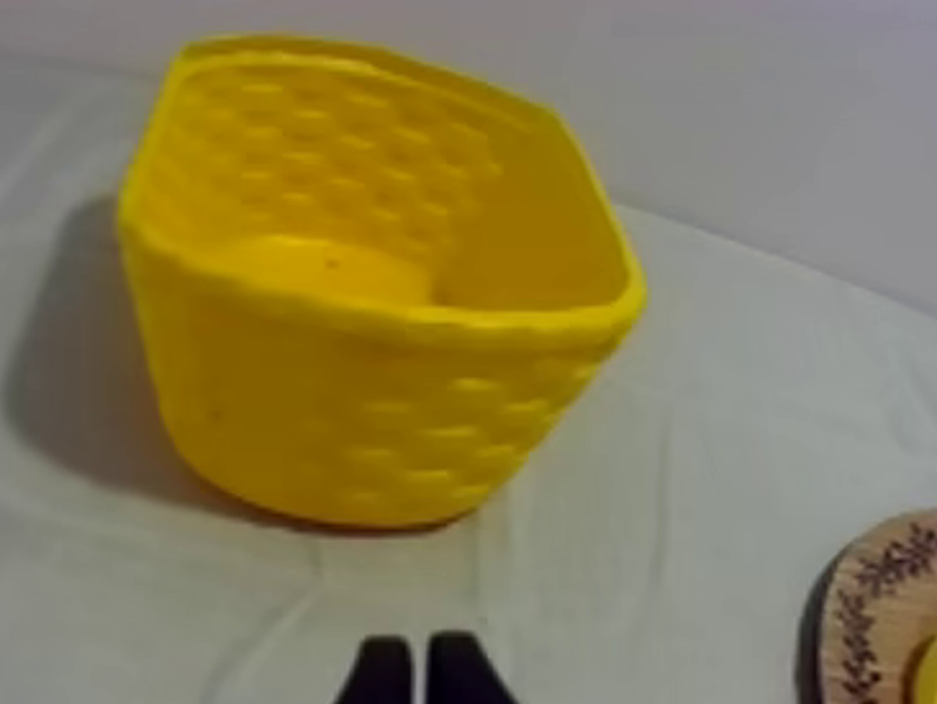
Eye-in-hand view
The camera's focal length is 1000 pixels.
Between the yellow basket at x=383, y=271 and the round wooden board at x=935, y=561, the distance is 328 mm.
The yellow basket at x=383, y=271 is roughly 172 mm across.
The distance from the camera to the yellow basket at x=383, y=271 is 518 mm.
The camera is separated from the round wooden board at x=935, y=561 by 458 mm.
